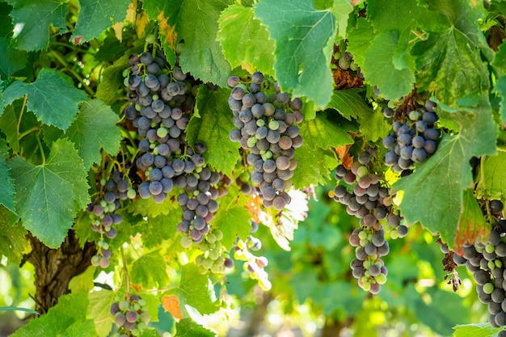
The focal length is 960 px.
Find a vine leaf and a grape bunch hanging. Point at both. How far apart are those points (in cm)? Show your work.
Vine leaf: pixel (448, 173), depth: about 100.8 cm
Grape bunch hanging: pixel (371, 218), depth: about 118.1 cm
Gap across the image: about 8.2 cm
Depth gap = 118.1 - 100.8 = 17.3 cm
Straight-line distance = sqrt(gap across the image^2 + depth gap^2) = sqrt(8.2^2 + 17.3^2) = 19.1 cm
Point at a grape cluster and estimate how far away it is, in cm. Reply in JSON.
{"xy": [170, 142], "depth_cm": 126.8}
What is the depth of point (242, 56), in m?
1.152
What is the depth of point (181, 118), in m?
1.269
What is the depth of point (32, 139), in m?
1.402
